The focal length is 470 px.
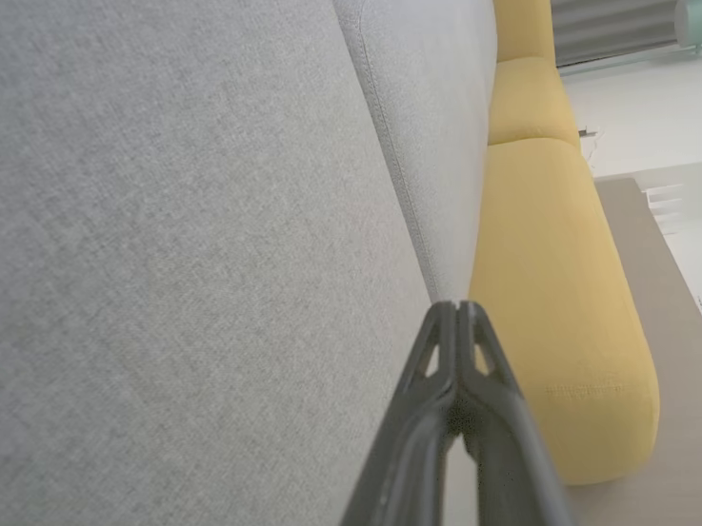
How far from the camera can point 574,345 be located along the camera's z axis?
75.3 cm

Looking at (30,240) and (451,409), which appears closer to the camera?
(451,409)

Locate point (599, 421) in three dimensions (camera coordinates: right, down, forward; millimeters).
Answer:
(411, 268, 706)

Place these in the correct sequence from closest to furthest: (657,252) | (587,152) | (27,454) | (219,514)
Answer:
(27,454)
(219,514)
(657,252)
(587,152)

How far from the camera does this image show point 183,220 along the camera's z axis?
7.37 inches

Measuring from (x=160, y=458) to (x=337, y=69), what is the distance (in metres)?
0.275

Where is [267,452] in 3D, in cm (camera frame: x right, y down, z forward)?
(-3.5, 8.2, 21.1)

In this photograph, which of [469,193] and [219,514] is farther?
[469,193]

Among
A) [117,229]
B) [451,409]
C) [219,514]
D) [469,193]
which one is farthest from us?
[469,193]

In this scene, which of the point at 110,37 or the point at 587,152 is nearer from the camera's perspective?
the point at 110,37

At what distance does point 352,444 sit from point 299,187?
0.149m

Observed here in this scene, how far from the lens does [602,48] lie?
3.202 metres

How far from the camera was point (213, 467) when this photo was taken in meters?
0.185

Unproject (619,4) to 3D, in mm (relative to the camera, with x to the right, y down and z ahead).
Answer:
(1886, -1869, 3007)

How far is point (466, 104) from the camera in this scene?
93.1cm

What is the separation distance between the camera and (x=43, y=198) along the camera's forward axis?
145 mm

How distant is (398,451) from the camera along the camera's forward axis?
0.214 ft

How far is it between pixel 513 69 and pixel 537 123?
873 mm

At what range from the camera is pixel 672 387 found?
936mm

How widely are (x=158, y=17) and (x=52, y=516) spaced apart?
6.61 inches

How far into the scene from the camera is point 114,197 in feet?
0.538

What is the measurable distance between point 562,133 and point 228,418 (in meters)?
1.678

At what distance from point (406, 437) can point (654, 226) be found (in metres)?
1.732
